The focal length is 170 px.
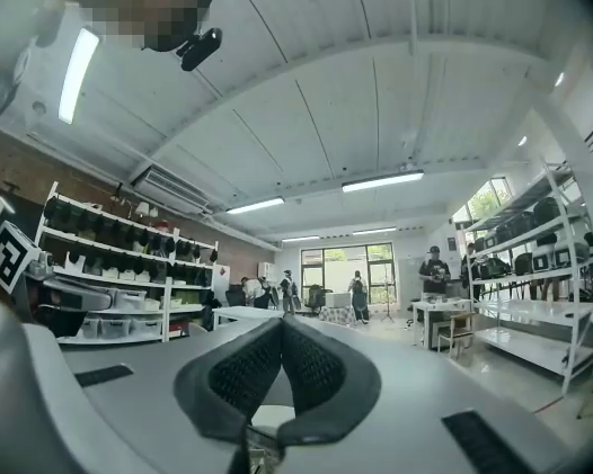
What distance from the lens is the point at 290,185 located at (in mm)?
3055

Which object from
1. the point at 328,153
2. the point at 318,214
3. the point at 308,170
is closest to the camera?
the point at 328,153

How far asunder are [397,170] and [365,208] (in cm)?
155.4

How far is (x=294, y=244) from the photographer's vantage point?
19.537 feet

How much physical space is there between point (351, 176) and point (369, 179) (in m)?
0.503

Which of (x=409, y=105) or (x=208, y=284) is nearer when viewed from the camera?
(x=409, y=105)

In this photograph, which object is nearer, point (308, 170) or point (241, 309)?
point (241, 309)

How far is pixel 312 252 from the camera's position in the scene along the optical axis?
5.833 m

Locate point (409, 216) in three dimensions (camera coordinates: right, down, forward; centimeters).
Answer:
(283.9, -49.3, 388.3)

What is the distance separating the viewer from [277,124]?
1.773m

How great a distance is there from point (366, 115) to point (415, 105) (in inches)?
22.60

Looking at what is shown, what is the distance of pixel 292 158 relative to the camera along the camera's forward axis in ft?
7.753

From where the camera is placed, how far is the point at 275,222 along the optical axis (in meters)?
4.801

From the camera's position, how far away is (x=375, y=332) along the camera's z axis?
3442 mm

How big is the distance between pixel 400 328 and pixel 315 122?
178.74 inches

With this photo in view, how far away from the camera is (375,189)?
317.3 centimetres

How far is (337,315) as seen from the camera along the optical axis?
2.856 metres

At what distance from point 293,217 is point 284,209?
1.782 ft

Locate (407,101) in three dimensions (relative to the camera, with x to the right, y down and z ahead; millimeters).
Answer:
(1231, -1446, 1392)

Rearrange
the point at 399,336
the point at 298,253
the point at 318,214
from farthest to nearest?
the point at 298,253
the point at 318,214
the point at 399,336

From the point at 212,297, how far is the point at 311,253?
3557 millimetres

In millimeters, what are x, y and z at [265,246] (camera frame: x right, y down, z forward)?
(-1012, 298, 5509)

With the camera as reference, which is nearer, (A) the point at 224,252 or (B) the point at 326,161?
(B) the point at 326,161
